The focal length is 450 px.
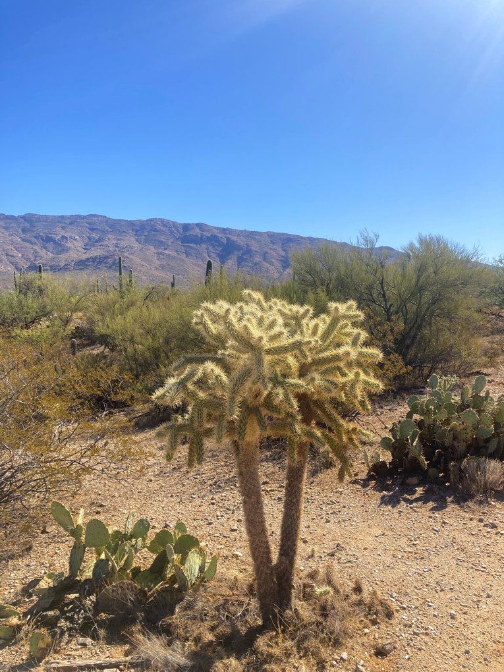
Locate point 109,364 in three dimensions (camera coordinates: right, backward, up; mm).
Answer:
(-3744, -11878, -751)

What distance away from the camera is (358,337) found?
3.12 metres

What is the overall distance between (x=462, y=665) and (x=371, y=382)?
1.80 meters

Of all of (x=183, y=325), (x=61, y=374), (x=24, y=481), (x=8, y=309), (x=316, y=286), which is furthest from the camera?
(x=8, y=309)

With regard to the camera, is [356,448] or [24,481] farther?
[24,481]

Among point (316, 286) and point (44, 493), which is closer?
point (44, 493)

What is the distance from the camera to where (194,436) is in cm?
278

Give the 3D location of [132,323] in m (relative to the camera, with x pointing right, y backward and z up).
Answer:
(-3.06, -11.58, 0.31)

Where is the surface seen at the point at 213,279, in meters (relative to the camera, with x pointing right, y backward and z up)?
(-1.01, -11.78, 1.46)

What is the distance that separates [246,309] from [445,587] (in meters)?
2.66

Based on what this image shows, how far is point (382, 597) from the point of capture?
344 centimetres

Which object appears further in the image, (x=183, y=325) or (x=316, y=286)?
(x=316, y=286)

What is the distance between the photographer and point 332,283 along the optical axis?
12256mm

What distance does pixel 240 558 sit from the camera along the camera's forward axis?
413 centimetres

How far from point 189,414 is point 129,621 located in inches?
66.5

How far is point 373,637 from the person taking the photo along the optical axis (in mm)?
3036

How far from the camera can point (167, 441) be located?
2.77 metres

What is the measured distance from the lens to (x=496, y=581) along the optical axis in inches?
140

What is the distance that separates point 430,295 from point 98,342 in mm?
10380

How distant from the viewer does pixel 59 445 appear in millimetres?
5224

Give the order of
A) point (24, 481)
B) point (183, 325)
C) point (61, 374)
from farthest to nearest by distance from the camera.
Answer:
point (183, 325) → point (61, 374) → point (24, 481)

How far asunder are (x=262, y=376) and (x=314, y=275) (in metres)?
10.7

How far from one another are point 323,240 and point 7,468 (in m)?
11.6
